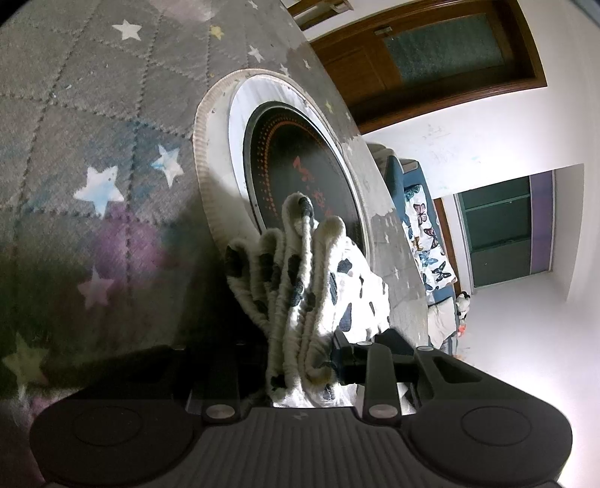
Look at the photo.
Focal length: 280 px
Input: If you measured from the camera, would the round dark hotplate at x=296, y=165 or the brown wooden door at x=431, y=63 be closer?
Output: The round dark hotplate
